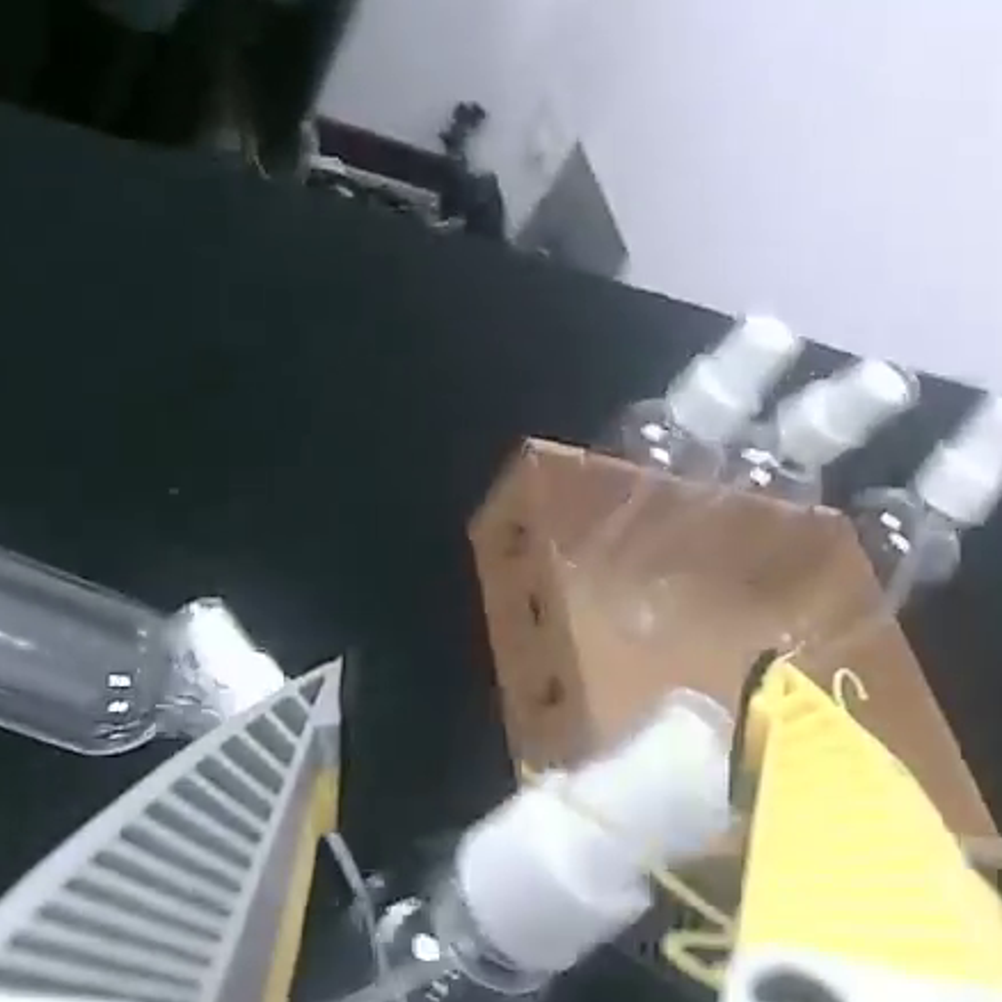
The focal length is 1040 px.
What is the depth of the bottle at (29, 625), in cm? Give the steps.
Physical size: about 4.4 cm
Opposite edges: (2, 726), (46, 567)
Apparent size = sqrt((46 - 2)^2 + (726 - 567)^2) = 165 px
Distance = focal length * physical size / apparent size = 1040 * 4.4 / 165 = 27.7 cm
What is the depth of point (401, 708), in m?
0.344
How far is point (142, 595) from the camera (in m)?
0.327
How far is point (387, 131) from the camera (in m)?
1.810
